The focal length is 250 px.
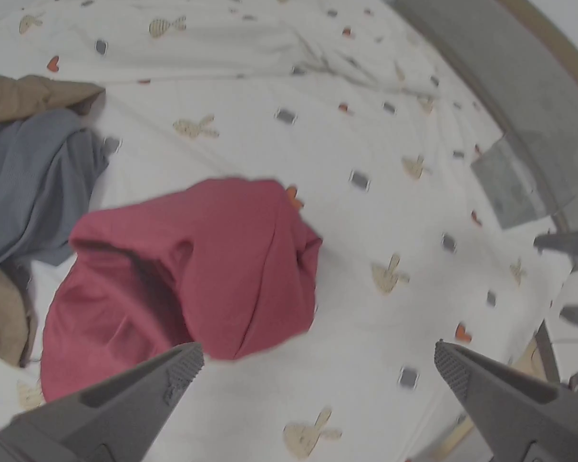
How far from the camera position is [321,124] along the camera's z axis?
0.481 m

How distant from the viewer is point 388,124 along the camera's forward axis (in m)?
0.528

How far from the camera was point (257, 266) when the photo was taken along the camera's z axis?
0.225 metres

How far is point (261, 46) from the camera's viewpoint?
462 millimetres

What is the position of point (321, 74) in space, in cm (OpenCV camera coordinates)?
(7.4, -38.6, 54.1)

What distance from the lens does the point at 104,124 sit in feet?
1.245

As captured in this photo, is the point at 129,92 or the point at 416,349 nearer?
the point at 416,349

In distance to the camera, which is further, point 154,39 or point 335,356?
point 154,39

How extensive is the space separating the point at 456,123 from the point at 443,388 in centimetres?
71.1

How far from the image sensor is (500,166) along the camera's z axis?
18.51 inches

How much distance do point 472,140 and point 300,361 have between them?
0.766 meters

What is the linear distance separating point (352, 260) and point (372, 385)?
0.201 m

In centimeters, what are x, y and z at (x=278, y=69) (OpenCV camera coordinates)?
(-3.1, -36.5, 49.7)

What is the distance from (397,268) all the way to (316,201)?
184 mm

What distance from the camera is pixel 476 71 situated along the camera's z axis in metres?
0.707

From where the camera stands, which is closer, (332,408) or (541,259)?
(332,408)

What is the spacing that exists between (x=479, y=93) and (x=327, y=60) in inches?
28.31

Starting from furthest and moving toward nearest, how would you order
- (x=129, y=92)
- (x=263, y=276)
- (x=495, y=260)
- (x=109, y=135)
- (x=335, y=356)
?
(x=495, y=260) → (x=129, y=92) → (x=109, y=135) → (x=335, y=356) → (x=263, y=276)

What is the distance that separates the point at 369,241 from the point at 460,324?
0.828ft

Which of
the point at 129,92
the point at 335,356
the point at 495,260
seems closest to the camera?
the point at 335,356

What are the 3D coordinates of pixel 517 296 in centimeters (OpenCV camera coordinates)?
(55.5, 16.8, 44.6)

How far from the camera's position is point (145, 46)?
0.406 m

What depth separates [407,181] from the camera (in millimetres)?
479
